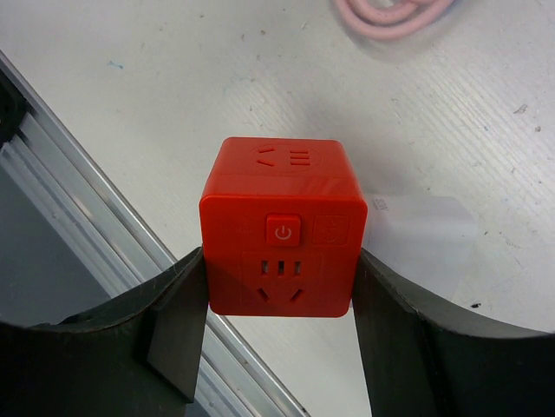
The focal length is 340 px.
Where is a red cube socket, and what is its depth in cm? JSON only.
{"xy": [284, 208], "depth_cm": 11.6}
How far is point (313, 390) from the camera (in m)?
0.293
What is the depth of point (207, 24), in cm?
24.6
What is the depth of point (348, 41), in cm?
21.9
